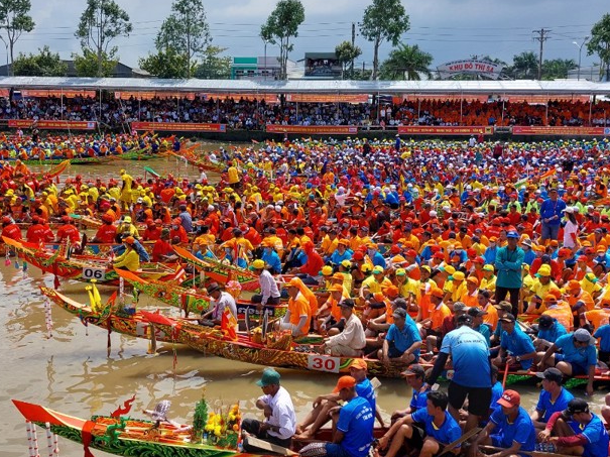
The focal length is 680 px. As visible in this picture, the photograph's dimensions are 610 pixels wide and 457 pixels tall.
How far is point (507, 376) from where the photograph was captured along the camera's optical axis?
943 cm

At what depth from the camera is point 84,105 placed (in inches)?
1802

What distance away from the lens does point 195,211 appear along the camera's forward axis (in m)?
18.7

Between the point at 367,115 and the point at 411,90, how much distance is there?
13.1 feet

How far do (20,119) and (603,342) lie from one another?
134 feet

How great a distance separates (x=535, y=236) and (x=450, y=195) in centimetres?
549

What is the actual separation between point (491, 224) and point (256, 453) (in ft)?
36.2

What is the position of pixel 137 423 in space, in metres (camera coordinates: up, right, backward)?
(-2.05, -1.77, -7.13)

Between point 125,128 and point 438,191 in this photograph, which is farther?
point 125,128

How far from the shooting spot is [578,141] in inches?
1540

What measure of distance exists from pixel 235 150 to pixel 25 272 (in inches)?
806

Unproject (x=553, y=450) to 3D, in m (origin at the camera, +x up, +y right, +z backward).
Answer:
(-2.27, 2.54, -7.17)

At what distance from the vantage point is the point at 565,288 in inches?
437

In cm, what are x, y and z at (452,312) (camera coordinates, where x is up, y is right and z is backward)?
(-124, 218, -1031)

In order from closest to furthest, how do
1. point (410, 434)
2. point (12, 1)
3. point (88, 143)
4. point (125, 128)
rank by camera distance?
point (410, 434)
point (88, 143)
point (125, 128)
point (12, 1)

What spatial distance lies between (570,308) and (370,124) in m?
34.4

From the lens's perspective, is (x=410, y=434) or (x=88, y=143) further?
(x=88, y=143)

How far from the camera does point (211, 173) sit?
106 feet

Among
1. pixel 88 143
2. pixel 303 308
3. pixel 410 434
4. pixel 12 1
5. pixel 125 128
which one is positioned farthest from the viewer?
pixel 12 1

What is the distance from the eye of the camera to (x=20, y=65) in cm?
6701

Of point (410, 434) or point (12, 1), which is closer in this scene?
point (410, 434)

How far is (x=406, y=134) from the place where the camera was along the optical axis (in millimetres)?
42132

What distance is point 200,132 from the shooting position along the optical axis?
42.6 meters
